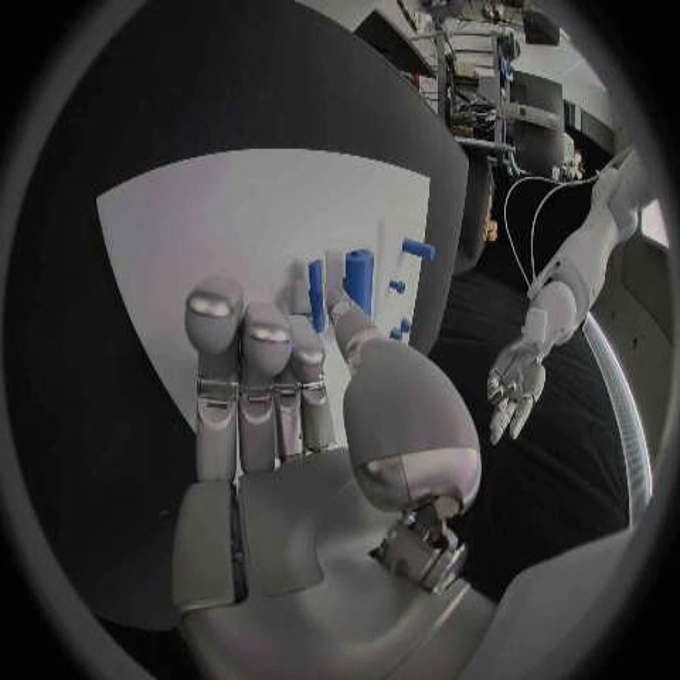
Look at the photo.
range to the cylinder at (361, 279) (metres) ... 0.15
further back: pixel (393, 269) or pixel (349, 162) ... pixel (393, 269)
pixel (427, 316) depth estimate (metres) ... 0.49
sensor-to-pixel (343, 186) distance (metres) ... 0.14
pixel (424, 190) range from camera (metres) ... 0.25
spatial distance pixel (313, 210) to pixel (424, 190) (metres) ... 0.23
